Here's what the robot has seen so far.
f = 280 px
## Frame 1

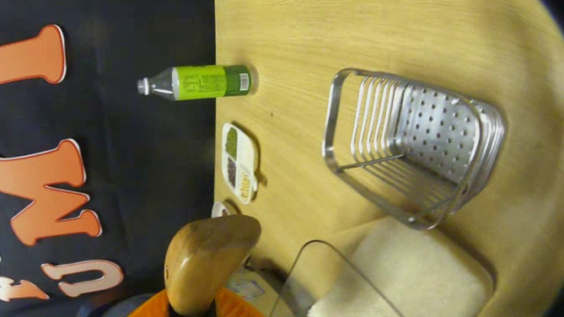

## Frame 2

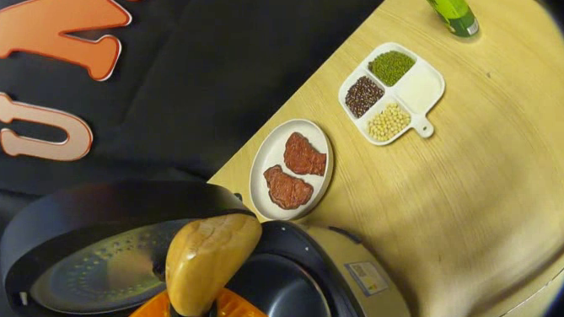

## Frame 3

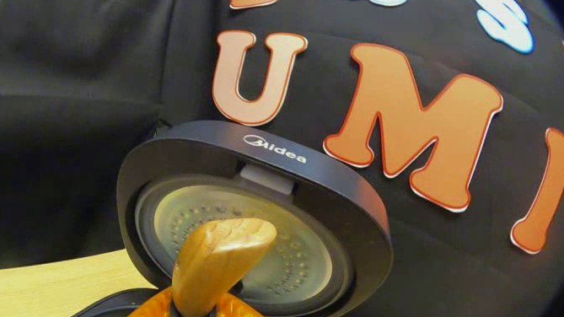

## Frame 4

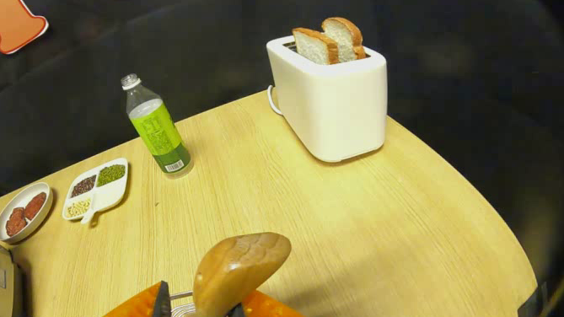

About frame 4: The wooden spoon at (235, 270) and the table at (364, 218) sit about 25.7 centimeters from each other.
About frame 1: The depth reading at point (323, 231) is 37.5 centimeters.
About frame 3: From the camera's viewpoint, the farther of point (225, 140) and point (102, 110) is point (102, 110).
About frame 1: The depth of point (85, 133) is 53.1 centimeters.
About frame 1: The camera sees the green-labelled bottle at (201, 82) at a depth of 40.9 centimeters.
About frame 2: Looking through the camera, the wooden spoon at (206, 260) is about 9.1 centimeters away.
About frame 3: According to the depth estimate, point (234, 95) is 74.2 centimeters from the camera.
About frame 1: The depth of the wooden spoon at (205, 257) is 9.1 centimeters.
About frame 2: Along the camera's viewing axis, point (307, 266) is 22.5 centimeters out.
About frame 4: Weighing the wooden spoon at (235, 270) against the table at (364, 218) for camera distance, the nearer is the wooden spoon.
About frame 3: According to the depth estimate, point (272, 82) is 67.6 centimeters from the camera.
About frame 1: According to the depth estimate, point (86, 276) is 66.1 centimeters from the camera.
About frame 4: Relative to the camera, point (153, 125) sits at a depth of 37.6 centimeters.
